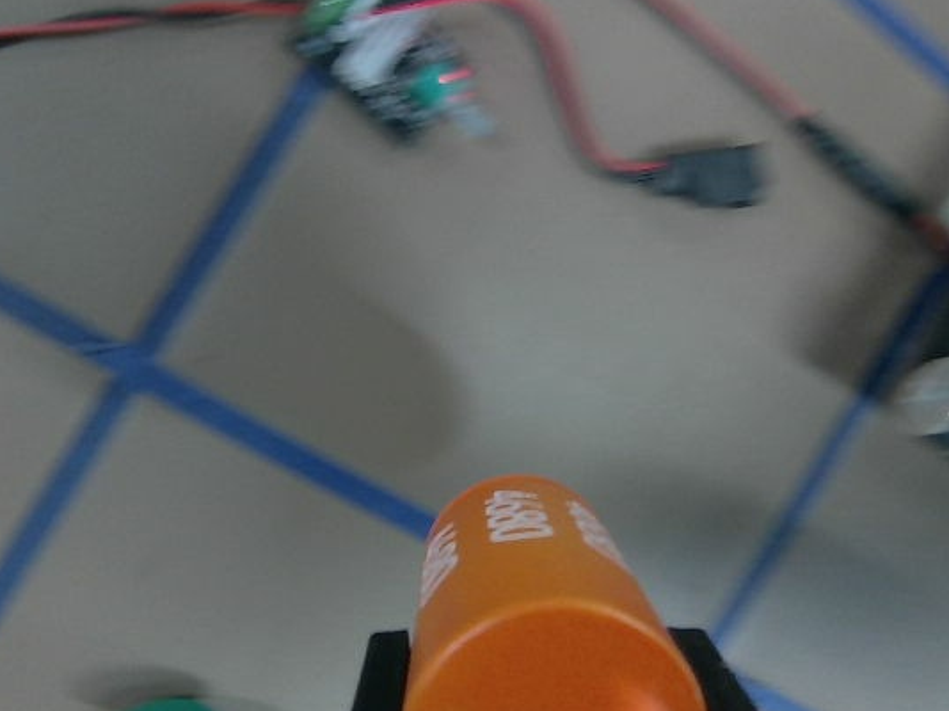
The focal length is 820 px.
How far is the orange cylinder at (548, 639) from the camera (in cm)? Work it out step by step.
Actual span ≈ 3.9 cm
Edge pixels: (414, 639), (670, 639)
Apparent span = 670 − 414 = 256 px
Distance from the camera = focal length × actual span ÷ apparent span = 820 × 3.9 ÷ 256 = 12.5 cm
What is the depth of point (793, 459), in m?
0.319
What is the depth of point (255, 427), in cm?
27.4
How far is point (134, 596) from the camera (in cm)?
27.3
